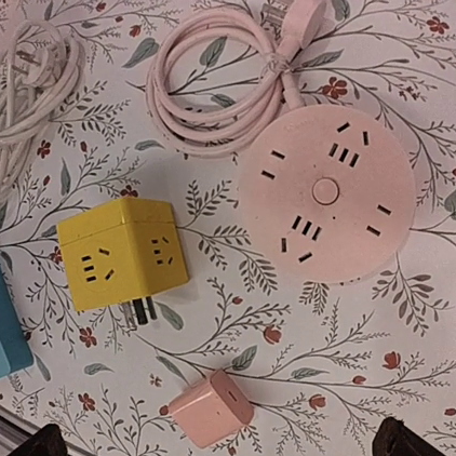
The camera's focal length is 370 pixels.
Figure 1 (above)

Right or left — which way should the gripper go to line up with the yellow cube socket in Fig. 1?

left

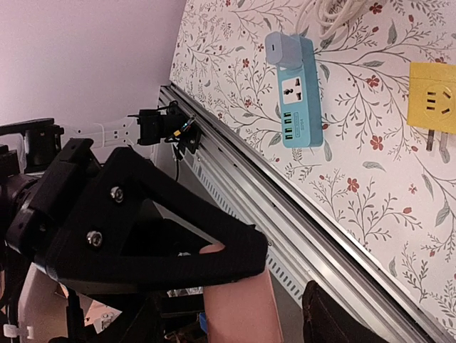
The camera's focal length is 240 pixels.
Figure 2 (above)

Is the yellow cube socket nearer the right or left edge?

right

